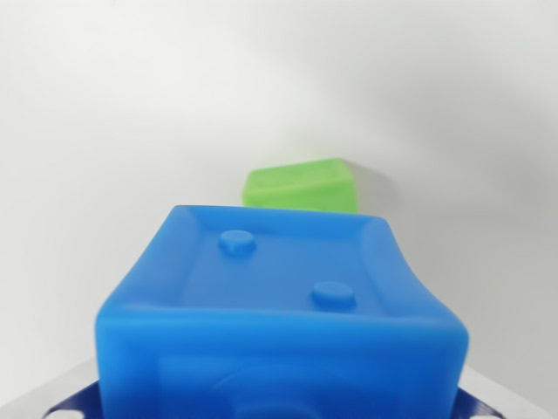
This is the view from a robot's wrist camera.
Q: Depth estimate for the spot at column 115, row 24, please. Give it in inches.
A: Estimated at 9 inches.
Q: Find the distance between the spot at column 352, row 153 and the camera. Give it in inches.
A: Estimated at 10 inches.
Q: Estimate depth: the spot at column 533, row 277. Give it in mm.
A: Maybe 275 millimetres.
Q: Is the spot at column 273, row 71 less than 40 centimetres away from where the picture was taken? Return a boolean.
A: True
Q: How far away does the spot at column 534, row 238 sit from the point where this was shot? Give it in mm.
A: It's 268 millimetres away.
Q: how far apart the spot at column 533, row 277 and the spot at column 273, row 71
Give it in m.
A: Straight line: 0.20 metres.
